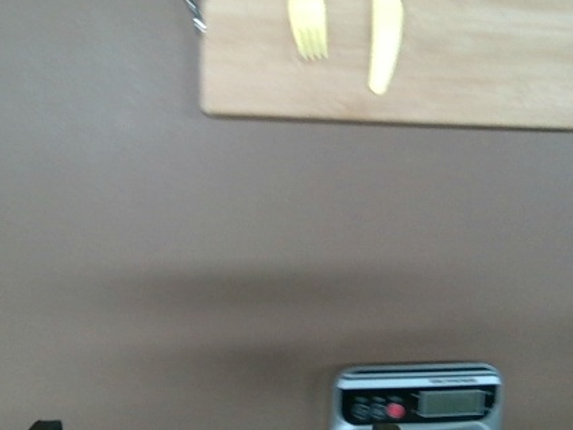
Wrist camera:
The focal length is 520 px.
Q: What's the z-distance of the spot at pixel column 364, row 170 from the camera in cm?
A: 43.3 centimetres
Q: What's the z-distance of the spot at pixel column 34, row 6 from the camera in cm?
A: 37.8 centimetres
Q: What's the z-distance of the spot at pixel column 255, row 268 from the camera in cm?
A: 42.3 centimetres
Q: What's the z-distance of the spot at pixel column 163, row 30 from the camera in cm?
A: 39.6 centimetres
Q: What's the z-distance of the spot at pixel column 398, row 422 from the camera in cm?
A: 43.3 centimetres
